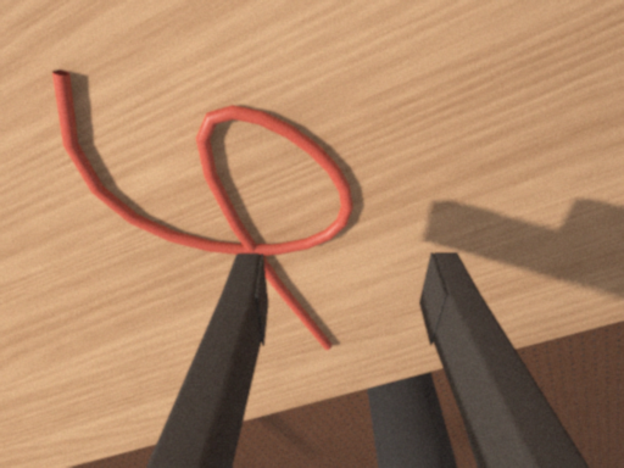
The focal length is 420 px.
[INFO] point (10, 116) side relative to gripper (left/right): left
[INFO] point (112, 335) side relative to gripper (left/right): left
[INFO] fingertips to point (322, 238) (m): 0.06
